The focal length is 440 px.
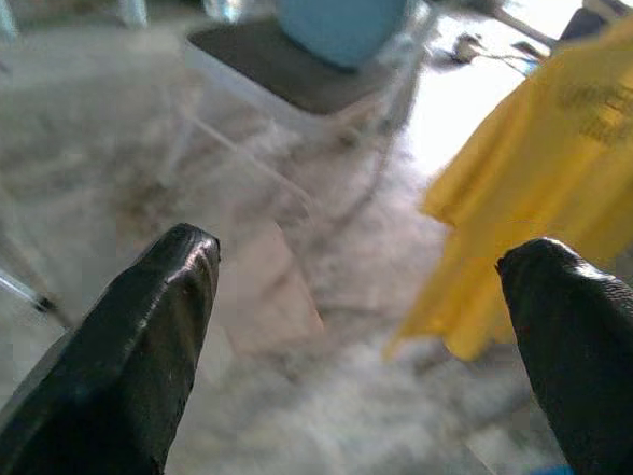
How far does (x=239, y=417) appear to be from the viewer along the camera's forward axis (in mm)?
815

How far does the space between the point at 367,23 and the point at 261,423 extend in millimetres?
786

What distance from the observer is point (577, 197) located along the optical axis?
0.560 metres

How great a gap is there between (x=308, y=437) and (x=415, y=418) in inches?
8.66

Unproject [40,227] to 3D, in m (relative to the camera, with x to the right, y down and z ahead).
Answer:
(-0.602, -0.021, 0.969)

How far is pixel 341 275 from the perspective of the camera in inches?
42.15

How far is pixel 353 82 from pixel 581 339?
868 mm

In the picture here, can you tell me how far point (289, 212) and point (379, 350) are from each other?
43.0cm

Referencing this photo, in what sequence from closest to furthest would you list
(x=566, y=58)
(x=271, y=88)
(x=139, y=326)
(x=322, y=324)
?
(x=139, y=326), (x=566, y=58), (x=271, y=88), (x=322, y=324)

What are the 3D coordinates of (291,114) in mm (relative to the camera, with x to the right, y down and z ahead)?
(-45, -218, 786)

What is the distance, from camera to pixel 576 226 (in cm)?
59.3

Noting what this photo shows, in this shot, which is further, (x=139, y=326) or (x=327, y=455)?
(x=327, y=455)

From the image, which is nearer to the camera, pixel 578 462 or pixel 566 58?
pixel 578 462

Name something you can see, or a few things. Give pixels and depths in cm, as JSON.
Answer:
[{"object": "yellow shirt", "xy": [560, 165], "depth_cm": 53.3}]

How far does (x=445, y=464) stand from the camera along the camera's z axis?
0.834 meters

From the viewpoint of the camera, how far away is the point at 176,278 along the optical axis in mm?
76

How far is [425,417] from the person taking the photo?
2.895ft

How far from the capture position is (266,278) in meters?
1.014
